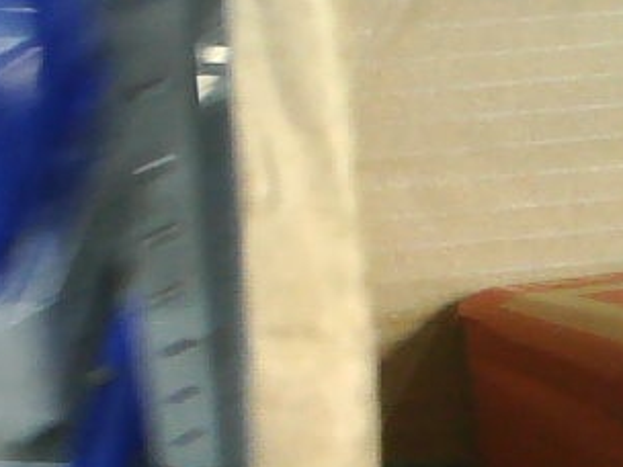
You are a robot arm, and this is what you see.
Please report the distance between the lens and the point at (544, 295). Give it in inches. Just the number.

8.4

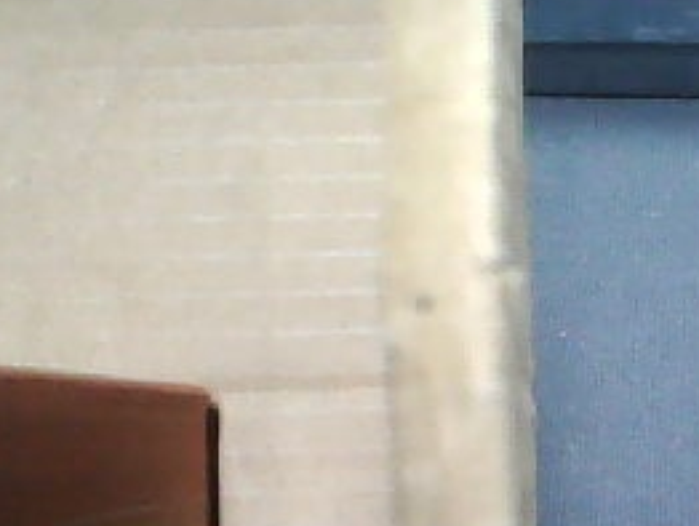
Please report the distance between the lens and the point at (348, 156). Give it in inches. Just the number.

11.3

